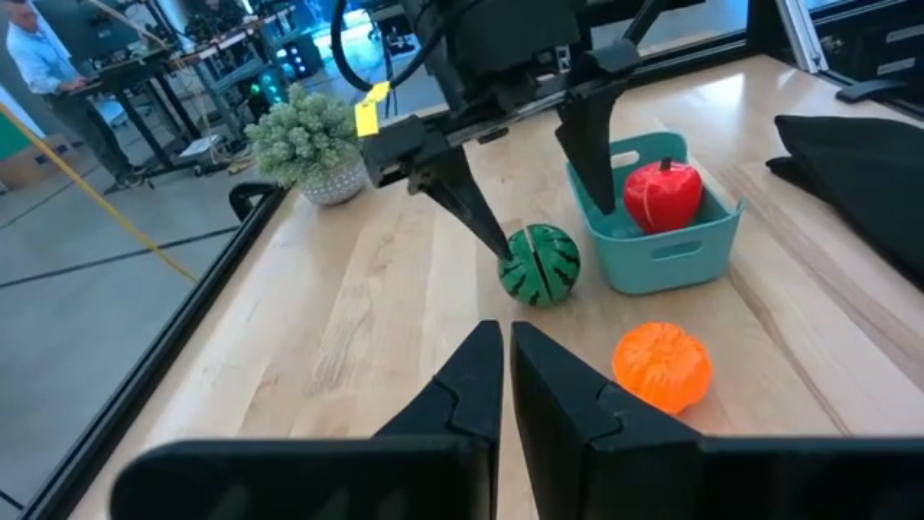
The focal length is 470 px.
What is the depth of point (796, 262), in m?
0.330
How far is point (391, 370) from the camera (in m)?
0.357
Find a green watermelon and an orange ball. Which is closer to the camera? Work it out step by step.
Green watermelon: at (540, 272), depth ≈ 33.9 cm
Orange ball: at (661, 367), depth ≈ 25.2 cm
Depths: 25.2 < 33.9
Closer: orange ball
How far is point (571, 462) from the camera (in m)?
0.066
